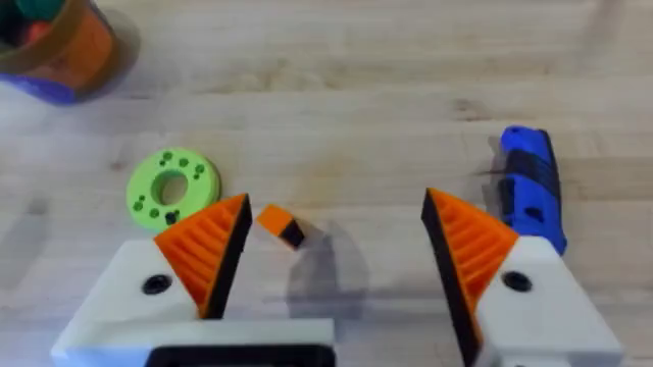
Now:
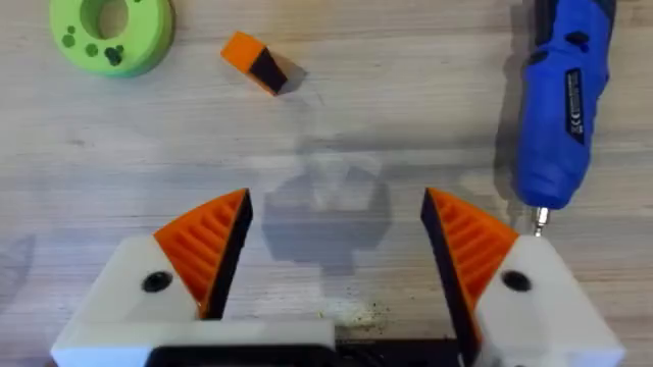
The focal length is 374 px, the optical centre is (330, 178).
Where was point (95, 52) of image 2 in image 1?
[156, 214]
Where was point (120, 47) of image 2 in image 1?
[177, 211]
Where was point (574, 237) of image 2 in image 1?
out of view
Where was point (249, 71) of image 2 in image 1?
[279, 236]
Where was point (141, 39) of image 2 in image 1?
[194, 205]
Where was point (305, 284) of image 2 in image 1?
out of view
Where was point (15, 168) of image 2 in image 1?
[65, 310]
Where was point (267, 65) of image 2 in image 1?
[293, 229]
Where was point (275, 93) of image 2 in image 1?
[295, 248]
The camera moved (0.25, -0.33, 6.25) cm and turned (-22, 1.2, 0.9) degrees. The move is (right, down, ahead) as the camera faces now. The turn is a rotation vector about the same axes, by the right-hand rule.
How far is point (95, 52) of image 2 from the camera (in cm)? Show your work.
Match in image 1: (156, 214)
Lens distortion: small
Without the rotation = (156, 214) rotated by (22, -1.2, -0.9) degrees = (139, 70)
Shift in x = 139 - 95 = 44 px
Pixels from centre = 139 - 330 = -191 px
Depth = (focal length × move right - pixels from centre × move ahead) / shift = (374 × 0.25 - (-191) × 6.25) / 44 = (93.5 - (-1193.75)) / 44 = 1287.25 / 44 = 29.3 cm
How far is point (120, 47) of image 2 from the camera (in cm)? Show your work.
Match in image 1: (177, 211)
Lens distortion: small
Without the rotation = (177, 211) rotated by (22, -1.2, -0.9) degrees = (161, 66)
Shift in x = 161 - 120 = 41 px
Pixels from centre = 161 - 330 = -169 px
Depth = (focal length × move right - pixels from centre × move ahead) / shift = (374 × 0.25 - (-169) × 6.25) / 41 = (93.5 - (-1056.25)) / 41 = 1149.75 / 41 = 28.0 cm
